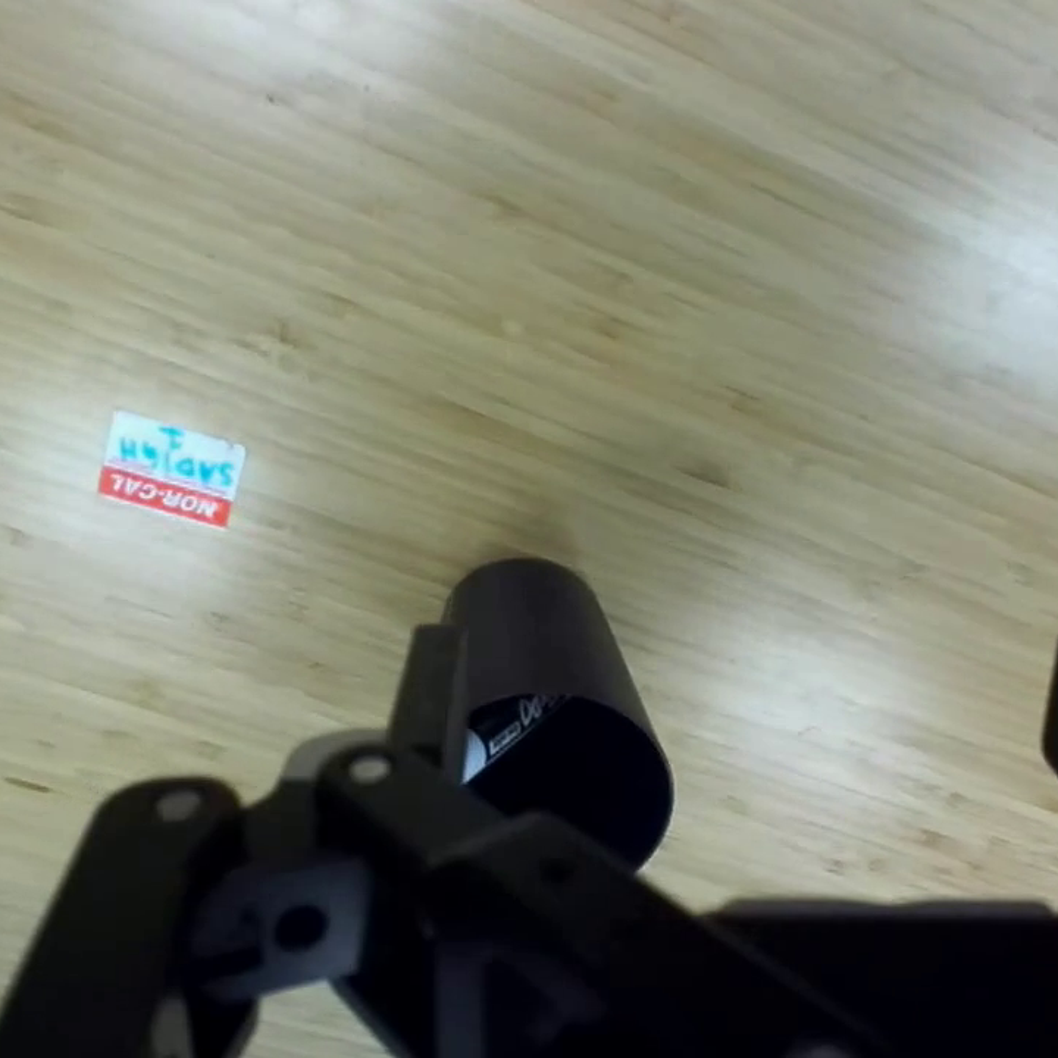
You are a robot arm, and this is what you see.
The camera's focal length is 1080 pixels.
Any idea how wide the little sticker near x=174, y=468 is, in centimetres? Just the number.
3.5
